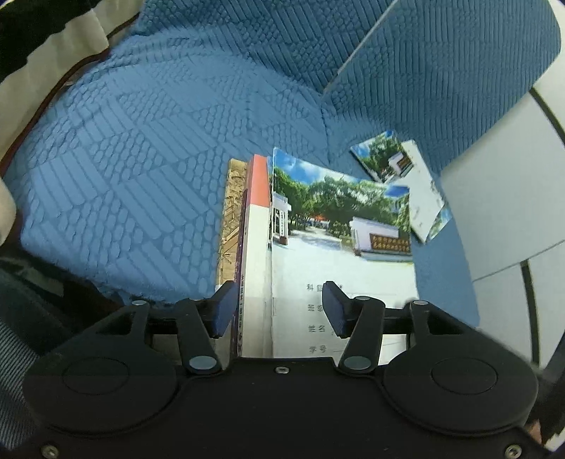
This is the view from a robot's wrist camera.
Question: The point at (x=89, y=180) and the point at (x=378, y=78): distance?
[1] 42.2 centimetres
[2] 89.3 centimetres
[3] 189.1 centimetres
[4] 19.9 centimetres
Answer: [1] 42.2 centimetres

Question: Work out how far the point at (x=148, y=87) is from the camera's viewpoint.
[1] 95.0 centimetres
[2] 62.7 centimetres
[3] 27.3 centimetres
[4] 41.3 centimetres
Answer: [3] 27.3 centimetres

Question: farther from camera: the point at (x=403, y=135) or the point at (x=68, y=115)?
[1] the point at (x=403, y=135)
[2] the point at (x=68, y=115)
Answer: [1] the point at (x=403, y=135)

Question: Depth estimate for the point at (x=250, y=143), please.
[1] 3.4 centimetres
[2] 7.1 centimetres
[3] 14.9 centimetres
[4] 31.1 centimetres
Answer: [4] 31.1 centimetres

Question: camera to the point at (x=506, y=202) distance pls
[1] 16.6 centimetres
[2] 27.8 centimetres
[3] 46.5 centimetres
[4] 77.7 centimetres
Answer: [3] 46.5 centimetres

Question: Which is nearer to the camera, would you say: the point at (x=378, y=78) or the point at (x=89, y=180)?
[1] the point at (x=378, y=78)
[2] the point at (x=89, y=180)
Answer: [2] the point at (x=89, y=180)

